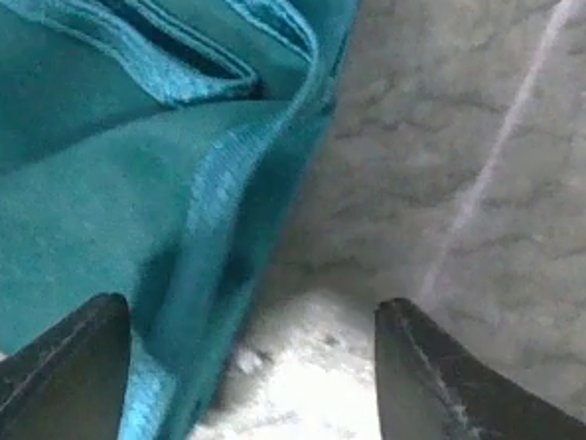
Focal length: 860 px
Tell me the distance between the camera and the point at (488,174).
14.2 centimetres
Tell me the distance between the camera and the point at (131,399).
17.4 centimetres
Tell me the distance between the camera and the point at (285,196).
15.6 centimetres
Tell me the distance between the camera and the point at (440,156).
14.5 centimetres
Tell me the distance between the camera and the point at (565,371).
14.2 centimetres
